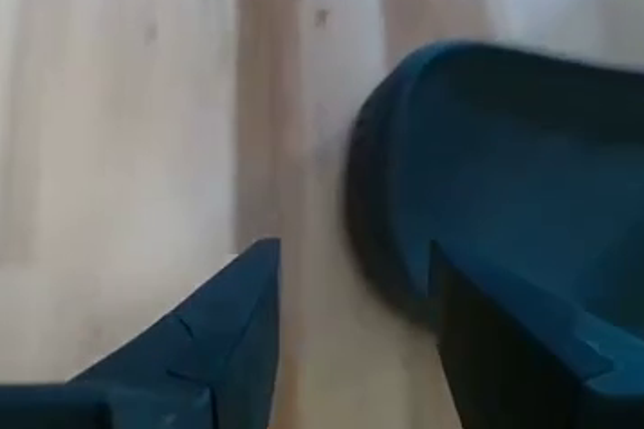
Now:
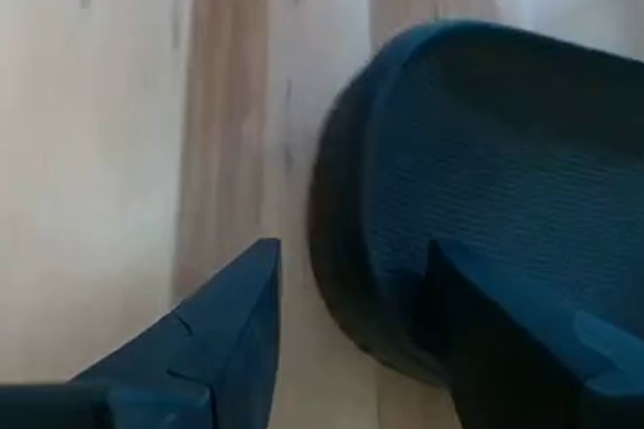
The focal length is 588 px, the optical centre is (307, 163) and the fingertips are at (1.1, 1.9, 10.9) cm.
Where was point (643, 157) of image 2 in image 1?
[618, 140]
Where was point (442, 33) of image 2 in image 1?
[445, 52]
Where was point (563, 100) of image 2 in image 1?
[549, 97]
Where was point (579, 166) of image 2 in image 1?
[565, 152]
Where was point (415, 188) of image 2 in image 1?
[429, 180]
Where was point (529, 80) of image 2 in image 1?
[519, 82]
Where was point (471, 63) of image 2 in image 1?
[473, 76]
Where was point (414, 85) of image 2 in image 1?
[425, 98]
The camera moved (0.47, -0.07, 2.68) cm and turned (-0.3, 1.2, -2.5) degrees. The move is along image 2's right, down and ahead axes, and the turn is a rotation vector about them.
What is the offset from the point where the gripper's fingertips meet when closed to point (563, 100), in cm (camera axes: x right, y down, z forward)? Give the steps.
In image 1: (549, 97)
Lens distortion: small
Corrected for the turn = (549, 97) rotated by (0.3, -1.2, 2.5) degrees = (538, 105)
Disparity in x = 538 − 563 = -25 px
Pixels from centre = 538 − 307 = 231 px
Depth = (focal length × move right − pixels from centre × move ahead) / disparity = (588 × 0.47 − 231 × 2.68) / (-25) = (276.36 − 619.08) / (-25) = -342.72 / (-25) = 13.7 cm
Right of the camera = (x − centre x) × depth / focal length = (563 − 307) × 13.7 / 588 = 6.0 cm
Down from the camera = (y − centre y) × depth / focal length = (100 − 163) × 13.7 / 588 = -1.5 cm
Offset = (right, down, depth) − fingertips = (6.0, -1.5, 13.7) − (1.1, 1.9, 10.9) = (4.9, -3.4, 2.8) cm
Is that point where the fingertips would close? no
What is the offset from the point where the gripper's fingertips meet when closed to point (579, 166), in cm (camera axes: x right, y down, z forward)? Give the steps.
In image 1: (565, 152)
Lens distortion: small
Corrected for the turn = (565, 152) rotated by (0.3, -1.2, 2.5) degrees = (551, 160)
Disparity in x = 551 − 579 = -28 px
Pixels from centre = 551 − 307 = 244 px
Depth = (focal length × move right − pixels from centre × move ahead) / disparity = (588 × 0.47 − 244 × 2.68) / (-28) = (276.36 − 653.92) / (-28) = -377.56 / (-28) = 13.5 cm
Right of the camera = (x − centre x) × depth / focal length = (579 − 307) × 13.5 / 588 = 6.2 cm
Down from the camera = (y − centre y) × depth / focal length = (166 − 163) × 13.5 / 588 = 0.1 cm
Offset = (right, down, depth) − fingertips = (6.2, 0.1, 13.5) − (1.1, 1.9, 10.9) = (5.1, -1.8, 2.6) cm
Is that point where the fingertips would close? no
